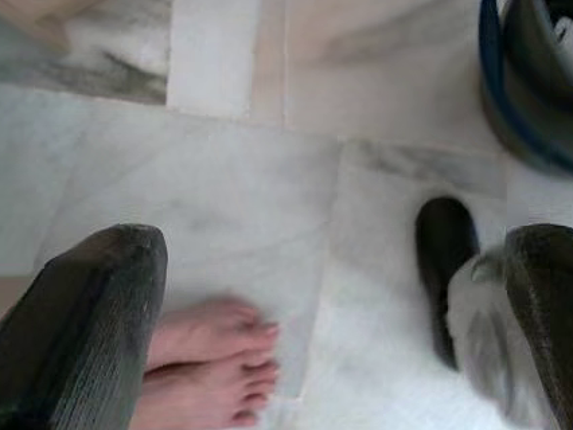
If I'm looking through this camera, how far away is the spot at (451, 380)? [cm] It's about 61.9 cm away.
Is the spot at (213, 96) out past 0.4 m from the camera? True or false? True
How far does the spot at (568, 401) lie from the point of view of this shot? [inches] Roughly 3.1 in from the viewpoint.
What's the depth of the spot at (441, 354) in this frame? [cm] The camera is 62.3 cm from the spot at (441, 354).
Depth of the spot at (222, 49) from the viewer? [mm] Approximately 695 mm.
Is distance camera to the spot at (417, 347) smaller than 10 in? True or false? False
